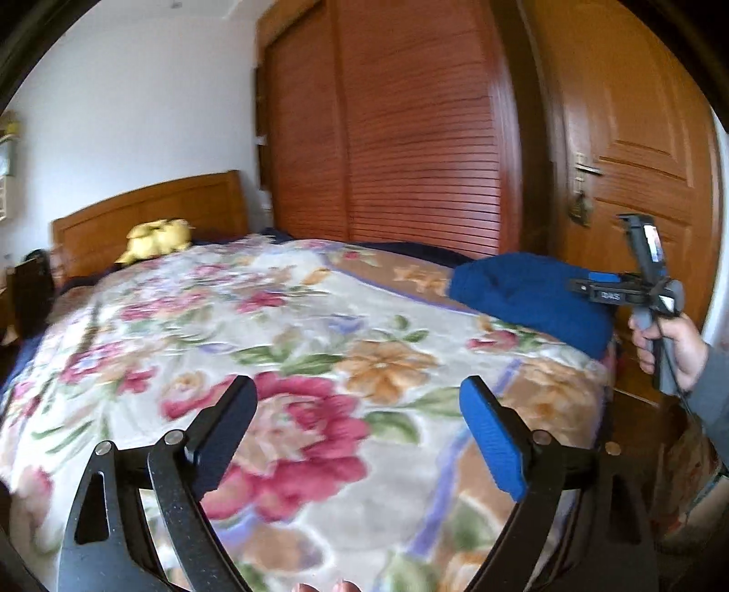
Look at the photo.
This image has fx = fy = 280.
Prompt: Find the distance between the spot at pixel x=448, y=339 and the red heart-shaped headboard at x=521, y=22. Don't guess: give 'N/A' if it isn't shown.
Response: N/A

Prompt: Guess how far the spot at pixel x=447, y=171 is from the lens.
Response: About 72.3 cm.

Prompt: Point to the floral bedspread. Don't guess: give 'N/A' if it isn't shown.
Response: x=273, y=342

